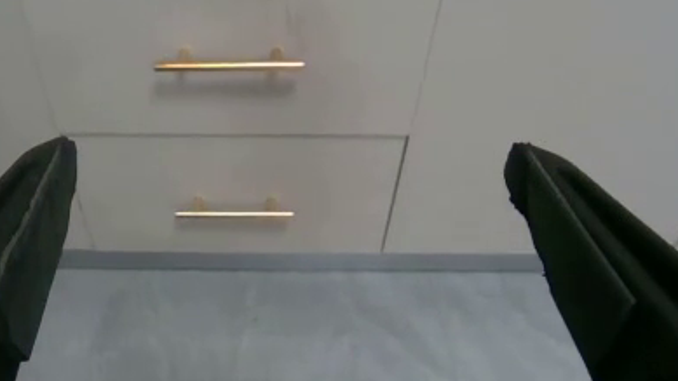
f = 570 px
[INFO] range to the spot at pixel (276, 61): 57.3 cm
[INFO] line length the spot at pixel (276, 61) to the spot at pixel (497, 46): 22.5 cm
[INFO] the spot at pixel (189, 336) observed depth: 76.2 cm
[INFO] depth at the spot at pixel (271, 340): 77.0 cm
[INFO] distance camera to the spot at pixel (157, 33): 54.4 cm
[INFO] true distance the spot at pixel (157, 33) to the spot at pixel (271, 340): 43.3 cm
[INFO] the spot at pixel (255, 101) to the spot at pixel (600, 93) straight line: 37.5 cm
